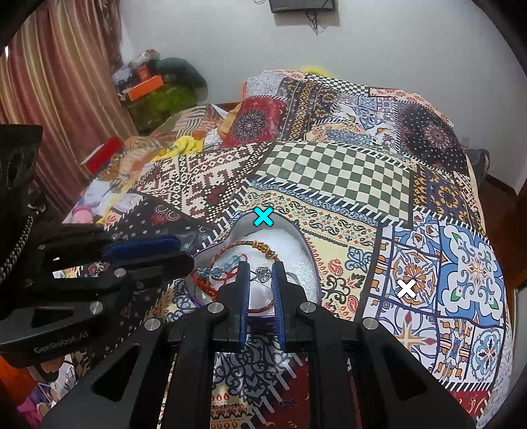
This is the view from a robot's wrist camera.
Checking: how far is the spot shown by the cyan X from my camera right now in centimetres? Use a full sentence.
The distance between the camera and the spot shown by the cyan X comes out to 17.5 centimetres.
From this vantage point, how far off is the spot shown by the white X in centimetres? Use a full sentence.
The distance from the camera to the spot shown by the white X is 14.4 centimetres.
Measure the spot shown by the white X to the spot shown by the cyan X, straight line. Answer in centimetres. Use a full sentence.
The distance from the spot shown by the white X to the spot shown by the cyan X is 15.3 centimetres.
